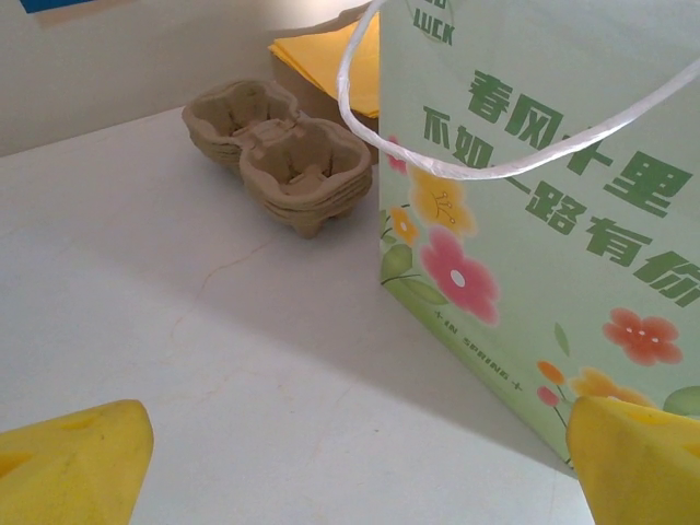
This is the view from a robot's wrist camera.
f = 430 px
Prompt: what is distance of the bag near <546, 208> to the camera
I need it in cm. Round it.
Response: ~18 centimeters

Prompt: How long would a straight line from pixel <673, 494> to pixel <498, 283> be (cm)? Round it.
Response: ~18 centimeters

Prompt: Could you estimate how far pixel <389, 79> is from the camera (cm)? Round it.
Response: ~22 centimeters

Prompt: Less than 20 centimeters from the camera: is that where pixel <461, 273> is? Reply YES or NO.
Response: NO

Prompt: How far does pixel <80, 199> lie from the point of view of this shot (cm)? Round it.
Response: ~46 centimeters

